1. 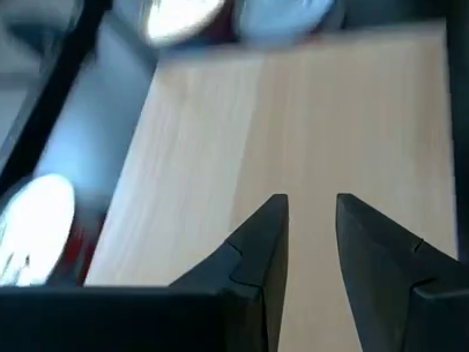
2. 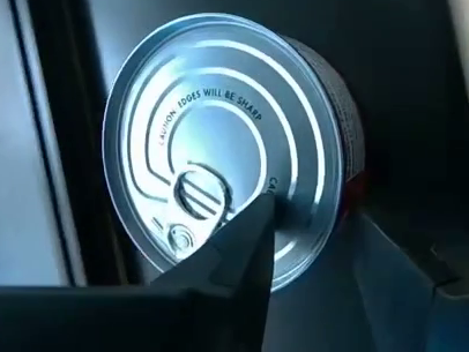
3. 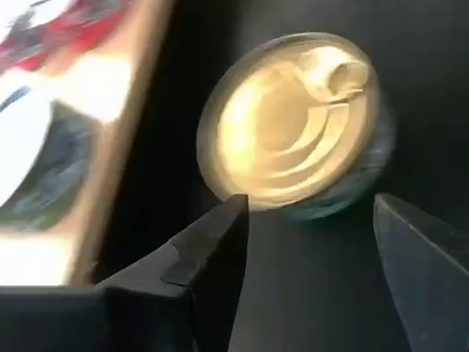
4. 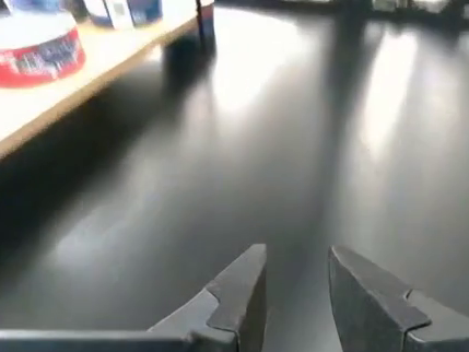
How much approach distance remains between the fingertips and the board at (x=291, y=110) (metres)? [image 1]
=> around 0.125 meters
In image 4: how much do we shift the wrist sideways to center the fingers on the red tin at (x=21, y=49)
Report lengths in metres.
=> left by 0.200 meters
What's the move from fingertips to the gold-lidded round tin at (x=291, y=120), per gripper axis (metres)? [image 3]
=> left by 0.006 meters, up by 0.013 meters and forward by 0.052 meters
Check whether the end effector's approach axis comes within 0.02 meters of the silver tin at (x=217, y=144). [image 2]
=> no
